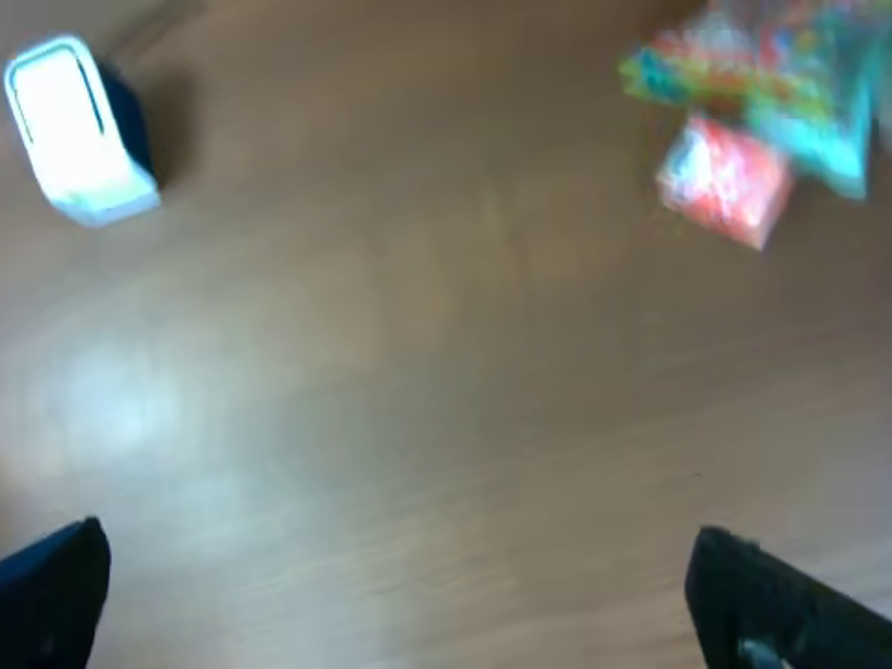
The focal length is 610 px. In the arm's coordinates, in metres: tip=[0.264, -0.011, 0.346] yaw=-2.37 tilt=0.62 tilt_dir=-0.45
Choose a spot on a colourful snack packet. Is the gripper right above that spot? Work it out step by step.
Colourful snack packet: at (773, 65)
Going straight down, the gripper lands at: (517, 453)
Offset right in the image ~ 0.171 m
Offset up in the image ~ 0.248 m
Image right, in the arm's axes = (cos(yaw), sin(yaw)) = (cos(-2.37), sin(-2.37)) = (-0.717, -0.697)
Image up, in the arm's axes = (-sin(yaw), cos(yaw)) = (0.697, -0.717)
Move = offset right * image right + offset up * image up = 0.171 * (-0.717, -0.697) + 0.248 * (0.697, -0.717) = (0.050, -0.297) m
Target = tip + move = (0.264, -0.011) + (0.050, -0.297) = (0.314, -0.308) m
Distance to move = sqrt(0.050**2 + (-0.297)**2) = 0.301 m
Lined up (within 0.02 m)? 0.301 >= 0.02, so no
